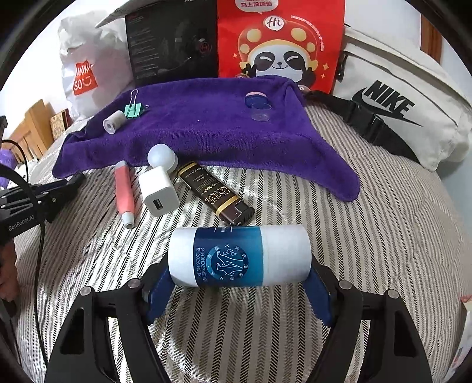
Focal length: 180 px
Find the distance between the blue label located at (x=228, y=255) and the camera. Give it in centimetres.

9

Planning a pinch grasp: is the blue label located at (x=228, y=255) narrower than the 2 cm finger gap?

No.

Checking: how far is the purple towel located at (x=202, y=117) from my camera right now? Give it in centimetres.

23

